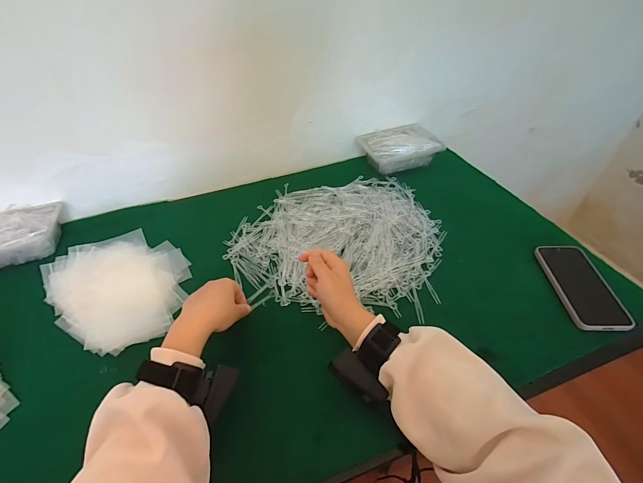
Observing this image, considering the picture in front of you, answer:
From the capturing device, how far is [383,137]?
775 mm

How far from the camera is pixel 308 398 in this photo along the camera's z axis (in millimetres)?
489

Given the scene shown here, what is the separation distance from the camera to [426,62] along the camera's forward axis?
753 millimetres

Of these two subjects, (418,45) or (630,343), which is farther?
(418,45)

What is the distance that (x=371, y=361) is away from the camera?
1.264ft

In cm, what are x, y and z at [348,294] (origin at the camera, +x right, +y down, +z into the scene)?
(3.6, 7.0, 42.5)

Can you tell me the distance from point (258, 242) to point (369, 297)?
23.4 cm

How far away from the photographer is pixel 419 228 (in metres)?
0.613

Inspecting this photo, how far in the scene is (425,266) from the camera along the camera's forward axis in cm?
55.3

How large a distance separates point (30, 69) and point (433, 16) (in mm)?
831

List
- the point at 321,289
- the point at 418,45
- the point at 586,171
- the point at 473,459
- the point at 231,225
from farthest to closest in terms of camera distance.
the point at 586,171, the point at 418,45, the point at 231,225, the point at 321,289, the point at 473,459

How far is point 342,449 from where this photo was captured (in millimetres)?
461

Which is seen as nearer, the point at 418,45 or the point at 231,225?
the point at 231,225

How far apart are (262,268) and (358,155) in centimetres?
39.5

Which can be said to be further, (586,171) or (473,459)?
(586,171)

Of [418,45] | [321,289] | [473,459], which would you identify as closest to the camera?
[473,459]

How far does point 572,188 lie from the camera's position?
1284 millimetres

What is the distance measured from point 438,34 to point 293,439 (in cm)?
85.0

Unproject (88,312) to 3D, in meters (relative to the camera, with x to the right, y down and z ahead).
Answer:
(-0.350, 0.107, 0.482)

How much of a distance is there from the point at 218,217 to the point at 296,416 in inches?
15.94

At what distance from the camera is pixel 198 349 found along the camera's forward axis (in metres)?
0.372

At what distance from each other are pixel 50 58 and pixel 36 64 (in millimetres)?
28

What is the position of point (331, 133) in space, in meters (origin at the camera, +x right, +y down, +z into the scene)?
(0.024, -0.261, 0.778)
